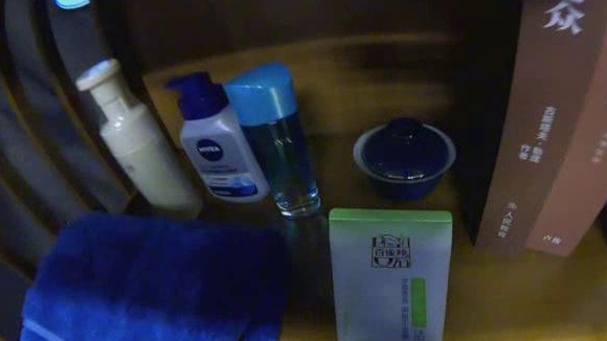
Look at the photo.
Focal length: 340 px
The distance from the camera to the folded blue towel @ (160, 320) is 17.3 centimetres.
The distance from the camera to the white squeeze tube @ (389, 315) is 9.8 centimetres.
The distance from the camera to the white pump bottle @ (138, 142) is 26.7 centimetres.
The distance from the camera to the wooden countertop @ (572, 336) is 14.5 centimetres.
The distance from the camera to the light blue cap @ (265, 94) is 21.5 centimetres.
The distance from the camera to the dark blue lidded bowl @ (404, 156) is 25.4 centimetres.
